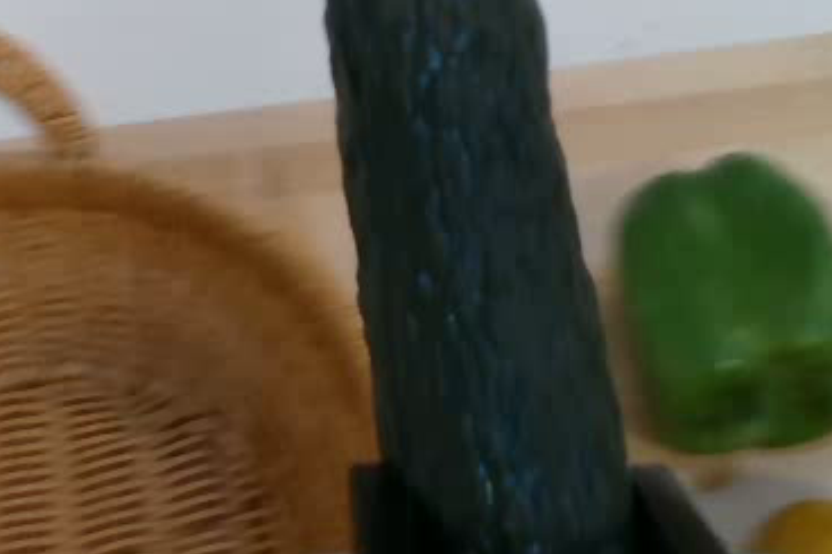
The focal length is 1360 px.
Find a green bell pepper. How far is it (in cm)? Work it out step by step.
Position in the image: (751, 338)
Edges: (710, 165), (779, 446)
Span in the image = √((779 - 710)² + (446 - 165)²) = 289 px
Real span ≈ 8.8 cm
Distance = focal length × real span / span in the image = 1360 × 8.8 / 289 = 41.4 cm
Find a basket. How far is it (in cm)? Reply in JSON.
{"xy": [3, 401], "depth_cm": 47.8}
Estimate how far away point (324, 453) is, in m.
0.429
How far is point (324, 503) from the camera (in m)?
0.427
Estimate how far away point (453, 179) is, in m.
0.161
